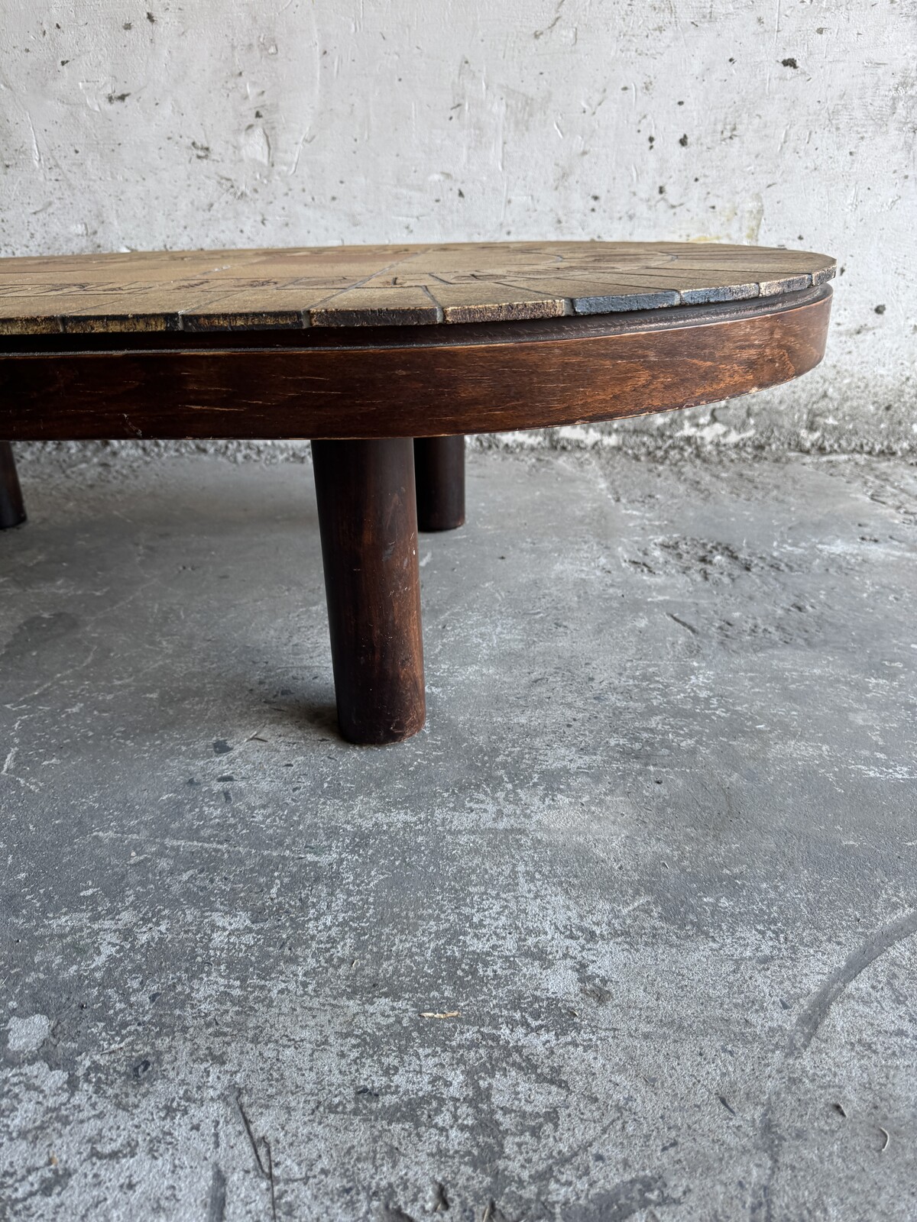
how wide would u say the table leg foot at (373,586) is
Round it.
roughly 0.07 m
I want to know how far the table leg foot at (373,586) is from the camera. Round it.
roughly 1.00 m
